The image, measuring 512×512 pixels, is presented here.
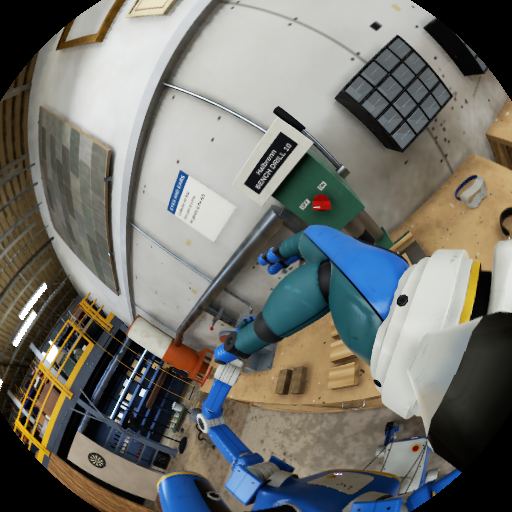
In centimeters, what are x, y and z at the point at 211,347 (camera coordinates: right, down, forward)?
(-68.0, 139.7, 245.4)

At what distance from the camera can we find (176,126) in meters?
0.686

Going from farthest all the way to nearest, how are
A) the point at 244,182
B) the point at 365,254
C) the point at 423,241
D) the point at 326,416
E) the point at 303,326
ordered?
1. the point at 326,416
2. the point at 423,241
3. the point at 244,182
4. the point at 303,326
5. the point at 365,254

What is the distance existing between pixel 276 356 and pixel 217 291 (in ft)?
1.934

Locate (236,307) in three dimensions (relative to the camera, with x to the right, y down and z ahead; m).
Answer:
(-0.168, 0.444, 1.505)

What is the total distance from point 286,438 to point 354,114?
8.454 feet

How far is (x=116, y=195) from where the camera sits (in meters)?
1.067

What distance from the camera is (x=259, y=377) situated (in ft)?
3.269

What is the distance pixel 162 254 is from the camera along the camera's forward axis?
1.331 meters

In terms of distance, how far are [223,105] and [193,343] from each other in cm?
304.3

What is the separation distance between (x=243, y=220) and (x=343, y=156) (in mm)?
596

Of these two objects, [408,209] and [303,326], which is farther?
[408,209]

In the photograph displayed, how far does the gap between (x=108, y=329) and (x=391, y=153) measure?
5786mm

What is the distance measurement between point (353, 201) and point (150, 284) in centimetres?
200.0

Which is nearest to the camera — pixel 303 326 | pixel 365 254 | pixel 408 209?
pixel 365 254

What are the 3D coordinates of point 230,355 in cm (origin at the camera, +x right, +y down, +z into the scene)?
(-1.9, 7.3, 11.8)

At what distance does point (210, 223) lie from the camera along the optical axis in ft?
3.325

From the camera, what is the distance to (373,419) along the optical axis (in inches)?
29.20

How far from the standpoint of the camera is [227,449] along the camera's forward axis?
13.68 inches

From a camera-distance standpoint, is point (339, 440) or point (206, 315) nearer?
point (339, 440)

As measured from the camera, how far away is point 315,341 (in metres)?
0.821

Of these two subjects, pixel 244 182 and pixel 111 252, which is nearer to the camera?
pixel 244 182

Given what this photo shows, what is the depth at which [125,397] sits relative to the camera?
12.607ft
